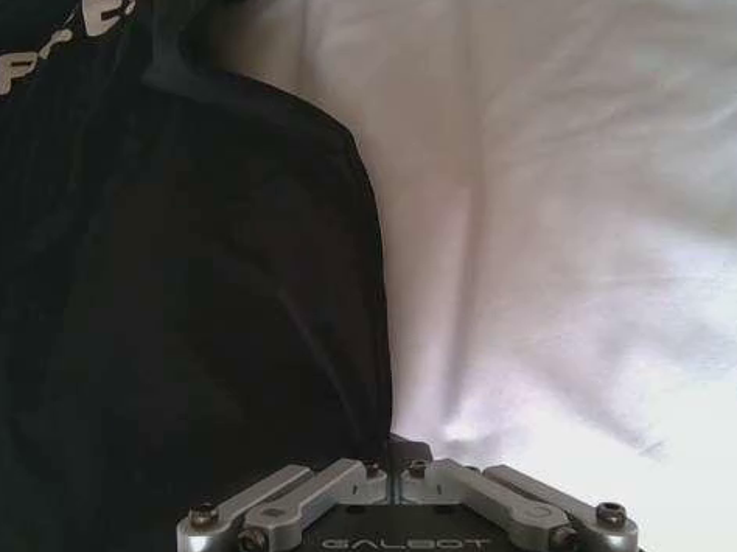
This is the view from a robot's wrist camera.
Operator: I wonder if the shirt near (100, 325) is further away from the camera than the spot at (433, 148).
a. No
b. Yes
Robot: b
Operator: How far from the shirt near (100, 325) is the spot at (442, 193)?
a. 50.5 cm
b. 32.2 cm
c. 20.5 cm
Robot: c
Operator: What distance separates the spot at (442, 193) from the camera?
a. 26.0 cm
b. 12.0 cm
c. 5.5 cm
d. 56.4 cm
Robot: a
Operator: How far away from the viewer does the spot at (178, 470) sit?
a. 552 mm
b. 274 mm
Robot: b
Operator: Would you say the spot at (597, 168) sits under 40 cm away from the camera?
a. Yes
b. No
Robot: a
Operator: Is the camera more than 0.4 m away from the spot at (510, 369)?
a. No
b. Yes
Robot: a
